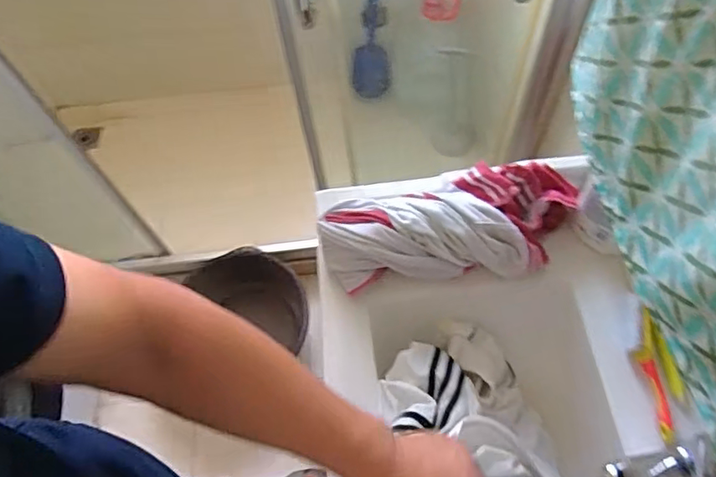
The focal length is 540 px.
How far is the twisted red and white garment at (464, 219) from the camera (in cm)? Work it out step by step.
Opposite edges: (317, 234), (578, 207)
Real size ≈ 36.2 cm
Size in the image = √((578 - 317)² + (234 - 207)²) = 262 px
Depth = focal length · real size / size in the image = 540 · 36.2 / 262 = 74.6 cm
